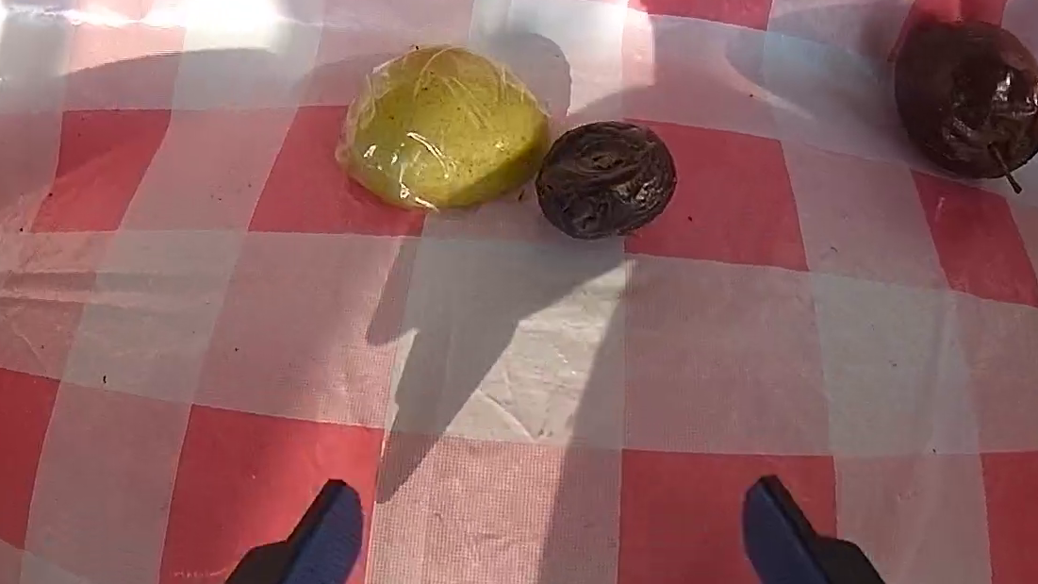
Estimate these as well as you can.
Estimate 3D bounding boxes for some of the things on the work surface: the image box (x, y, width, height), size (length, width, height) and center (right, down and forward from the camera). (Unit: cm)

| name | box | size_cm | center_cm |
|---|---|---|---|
| yellow-green fruit | [338, 46, 211, 163] | [5.6, 4.1, 2.9] | [-2.2, -4.5, 16.3] |

